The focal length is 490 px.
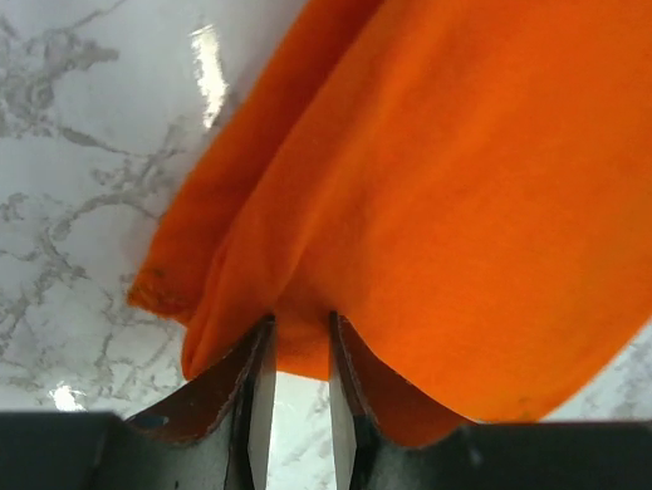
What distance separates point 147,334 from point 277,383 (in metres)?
0.055

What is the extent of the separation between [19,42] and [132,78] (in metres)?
0.022

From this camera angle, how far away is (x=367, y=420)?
0.077 metres

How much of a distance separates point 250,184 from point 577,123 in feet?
0.372

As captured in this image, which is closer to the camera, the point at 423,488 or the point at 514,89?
the point at 423,488

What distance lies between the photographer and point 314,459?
0.210 meters

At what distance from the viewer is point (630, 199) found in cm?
19.7

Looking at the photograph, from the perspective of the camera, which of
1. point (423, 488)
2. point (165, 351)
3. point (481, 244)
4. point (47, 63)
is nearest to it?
point (423, 488)

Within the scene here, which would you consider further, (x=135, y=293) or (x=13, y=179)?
(x=135, y=293)

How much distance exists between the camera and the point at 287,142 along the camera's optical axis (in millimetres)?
129

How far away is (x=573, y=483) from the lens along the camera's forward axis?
31 mm

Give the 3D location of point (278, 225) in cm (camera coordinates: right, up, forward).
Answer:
(-1.3, 0.5, 13.5)

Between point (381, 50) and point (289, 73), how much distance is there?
24 millimetres

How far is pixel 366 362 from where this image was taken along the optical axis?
0.107 metres

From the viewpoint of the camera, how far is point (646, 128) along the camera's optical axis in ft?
0.601

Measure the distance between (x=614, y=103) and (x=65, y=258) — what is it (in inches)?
6.99

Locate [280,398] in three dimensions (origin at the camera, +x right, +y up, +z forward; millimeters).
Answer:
(-17, -57, 181)

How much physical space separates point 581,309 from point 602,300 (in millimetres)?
13

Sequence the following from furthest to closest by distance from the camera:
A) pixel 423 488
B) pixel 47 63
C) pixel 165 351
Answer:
pixel 165 351 > pixel 47 63 > pixel 423 488

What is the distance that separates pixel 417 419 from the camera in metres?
0.077

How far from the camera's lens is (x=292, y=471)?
207 millimetres

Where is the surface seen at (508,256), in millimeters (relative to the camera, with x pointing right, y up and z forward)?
(67, -5, 184)

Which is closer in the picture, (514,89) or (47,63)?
(47,63)
